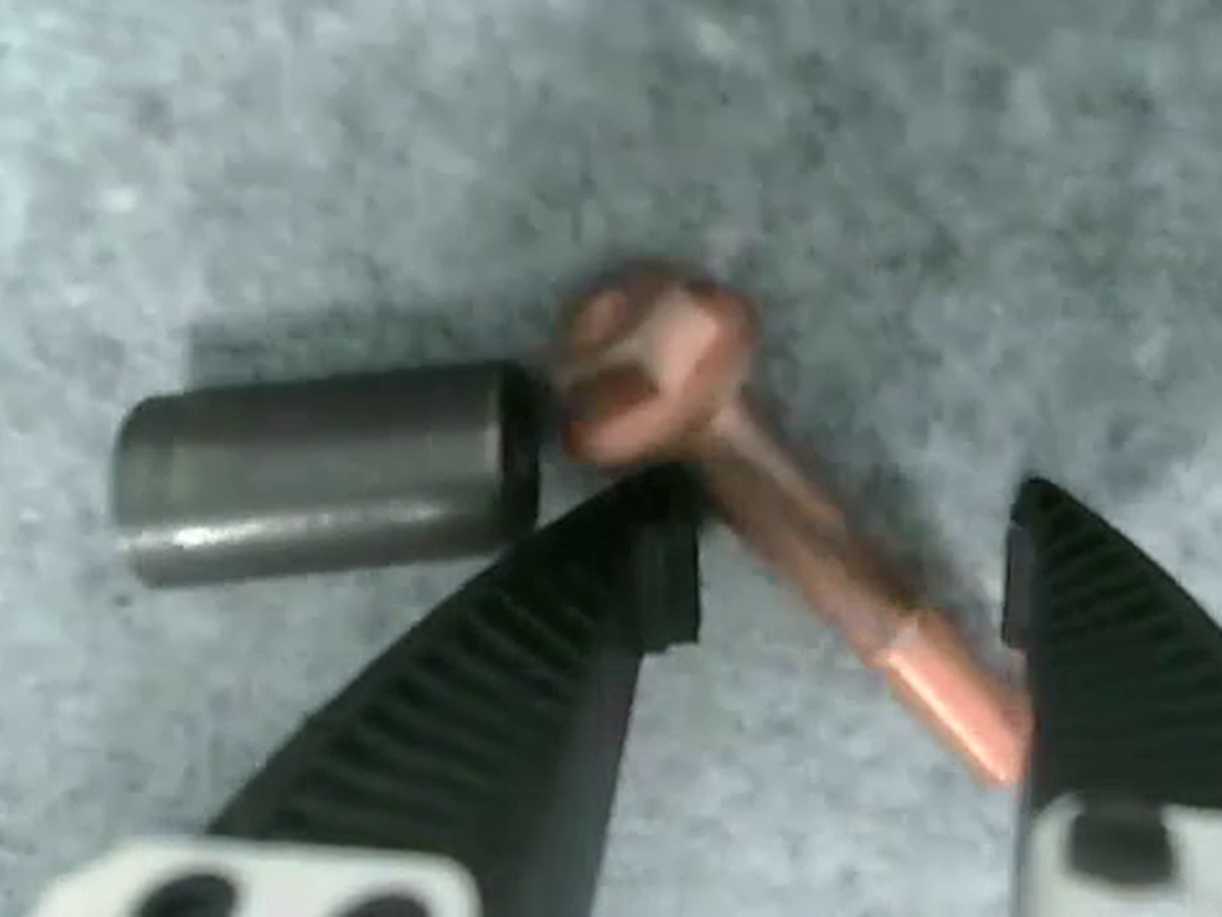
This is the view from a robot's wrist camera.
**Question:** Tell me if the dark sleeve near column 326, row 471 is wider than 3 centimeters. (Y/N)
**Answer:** N

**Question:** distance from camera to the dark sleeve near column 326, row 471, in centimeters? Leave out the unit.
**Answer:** 11

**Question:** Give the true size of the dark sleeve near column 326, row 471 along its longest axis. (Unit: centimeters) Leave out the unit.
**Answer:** 4

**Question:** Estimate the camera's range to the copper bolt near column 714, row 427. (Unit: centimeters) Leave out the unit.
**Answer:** 11

